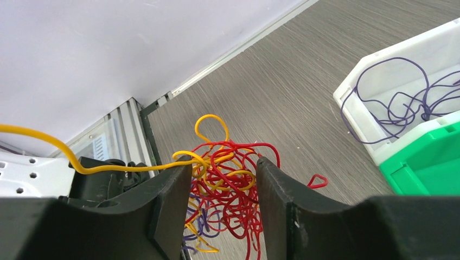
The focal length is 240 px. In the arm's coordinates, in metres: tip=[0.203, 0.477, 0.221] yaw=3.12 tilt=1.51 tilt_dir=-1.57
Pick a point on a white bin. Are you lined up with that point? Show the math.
White bin: at (432, 49)
Where the gripper would land if lowered straight down: (282, 233)
Offset right in the picture ~ 0.225 m
Offset up in the picture ~ 0.180 m
Picture right, in the arm's axes = (cos(yaw), sin(yaw)) = (cos(3.12), sin(3.12)) = (-1.000, 0.022)
Picture up, in the arm's axes = (-sin(yaw), cos(yaw)) = (-0.022, -1.000)
Move = offset right * picture right + offset up * picture up = 0.225 * (-1.000, 0.022) + 0.180 * (-0.022, -1.000) = (-0.229, -0.175) m
Target = tip + move = (0.203, 0.477) + (-0.229, -0.175) = (-0.026, 0.302) m
Distance to move = sqrt((-0.229)**2 + (-0.175)**2) = 0.288 m
Lined up (within 0.02 m)? 0.288 >= 0.02, so no
